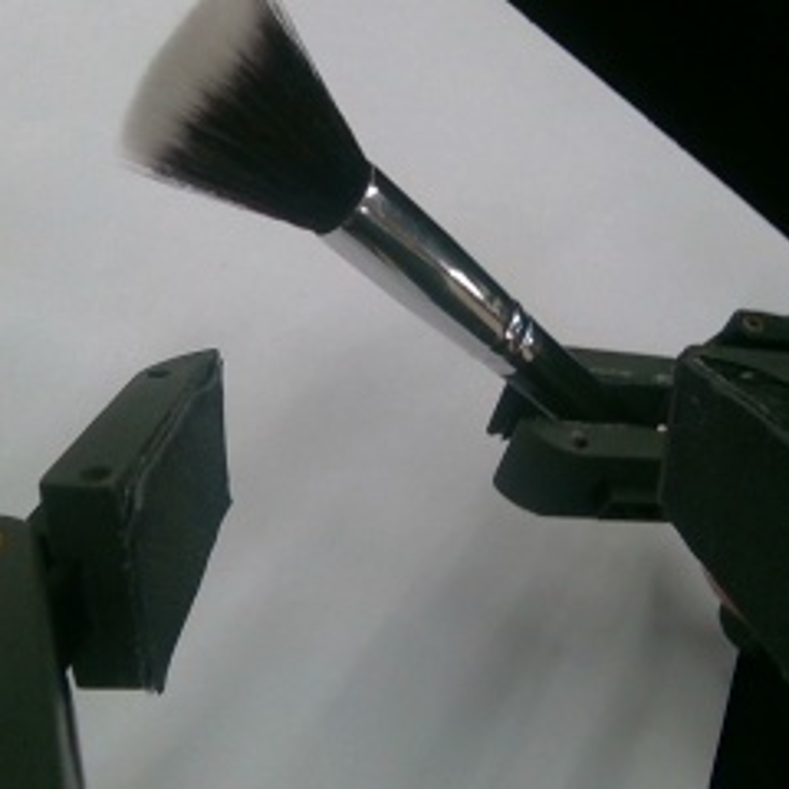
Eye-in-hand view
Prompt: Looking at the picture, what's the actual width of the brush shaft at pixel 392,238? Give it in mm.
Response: Something like 12mm.

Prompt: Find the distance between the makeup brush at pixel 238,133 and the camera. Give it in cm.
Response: It's roughly 9.5cm from the lens.

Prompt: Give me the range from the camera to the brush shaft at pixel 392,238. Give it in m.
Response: It's 0.111m away.

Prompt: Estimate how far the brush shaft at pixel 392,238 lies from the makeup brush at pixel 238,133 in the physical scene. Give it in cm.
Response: approx 2.8cm

